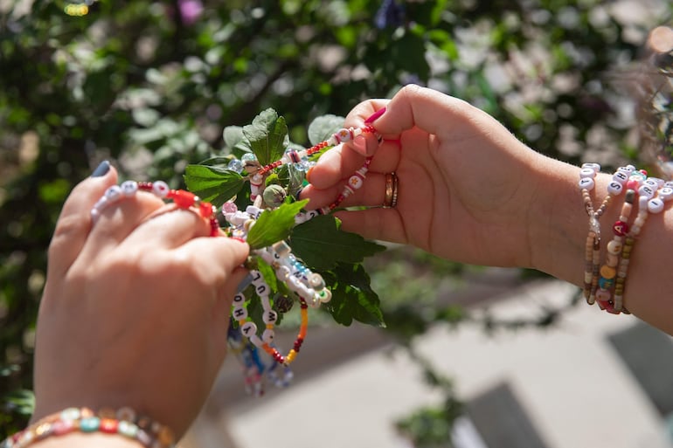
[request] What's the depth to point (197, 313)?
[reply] 0.320 m
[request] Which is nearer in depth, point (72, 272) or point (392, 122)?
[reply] Point (72, 272)
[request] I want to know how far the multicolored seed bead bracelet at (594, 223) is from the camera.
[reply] 0.417 m
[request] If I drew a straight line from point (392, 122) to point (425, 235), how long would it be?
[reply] 0.070 m
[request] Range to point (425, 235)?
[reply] 0.465 m
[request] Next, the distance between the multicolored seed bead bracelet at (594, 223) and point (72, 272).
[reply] 0.227 m
